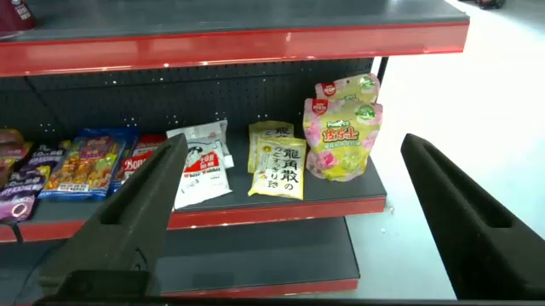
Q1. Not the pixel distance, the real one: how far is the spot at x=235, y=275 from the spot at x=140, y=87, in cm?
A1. ~66.0 centimeters

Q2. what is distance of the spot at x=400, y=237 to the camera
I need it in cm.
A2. ~113.2 centimeters

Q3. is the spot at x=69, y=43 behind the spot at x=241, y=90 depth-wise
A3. no

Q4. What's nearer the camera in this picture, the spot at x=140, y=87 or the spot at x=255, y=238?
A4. the spot at x=140, y=87

